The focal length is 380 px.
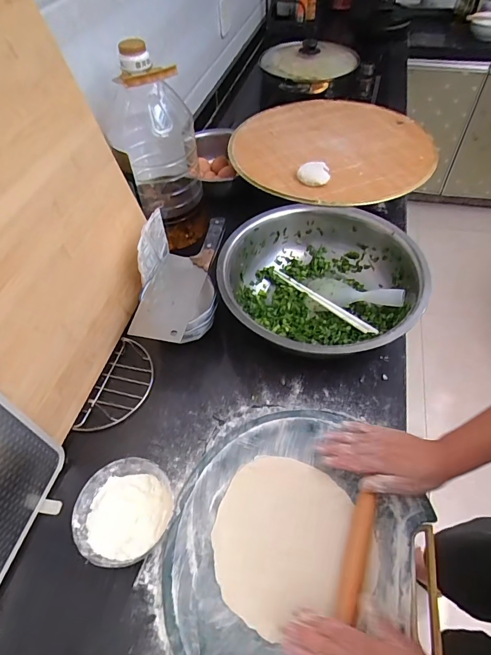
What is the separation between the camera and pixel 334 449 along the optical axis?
1.710 feet

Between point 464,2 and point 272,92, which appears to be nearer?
point 272,92

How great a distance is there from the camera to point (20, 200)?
19.20 inches

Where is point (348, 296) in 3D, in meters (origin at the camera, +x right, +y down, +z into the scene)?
(0.186, -0.056, 0.694)

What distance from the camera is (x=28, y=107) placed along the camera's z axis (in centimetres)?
49.2

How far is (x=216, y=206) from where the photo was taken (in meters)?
0.909

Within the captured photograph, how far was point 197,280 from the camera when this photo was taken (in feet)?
2.177

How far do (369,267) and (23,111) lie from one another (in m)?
0.604

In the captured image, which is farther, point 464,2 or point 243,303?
point 464,2

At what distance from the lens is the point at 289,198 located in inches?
30.61

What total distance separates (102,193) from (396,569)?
0.675 meters

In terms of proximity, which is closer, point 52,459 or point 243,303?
point 52,459

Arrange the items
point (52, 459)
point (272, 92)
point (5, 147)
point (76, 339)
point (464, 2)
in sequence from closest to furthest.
1. point (5, 147)
2. point (52, 459)
3. point (76, 339)
4. point (272, 92)
5. point (464, 2)

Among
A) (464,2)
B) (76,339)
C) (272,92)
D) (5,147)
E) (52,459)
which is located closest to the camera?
(5,147)

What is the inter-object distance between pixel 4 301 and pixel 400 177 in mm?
749

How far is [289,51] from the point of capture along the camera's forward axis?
1.069 meters

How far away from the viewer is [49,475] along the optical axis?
0.529 m

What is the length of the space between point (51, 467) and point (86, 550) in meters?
0.135

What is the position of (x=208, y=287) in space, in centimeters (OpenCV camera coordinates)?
(-6.3, -6.9, 65.9)

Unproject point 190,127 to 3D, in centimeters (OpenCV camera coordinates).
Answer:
(-10.5, -38.2, 73.3)

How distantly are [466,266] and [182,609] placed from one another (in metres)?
1.877

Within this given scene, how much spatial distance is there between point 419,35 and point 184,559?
1973mm

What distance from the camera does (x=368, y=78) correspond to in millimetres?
1254
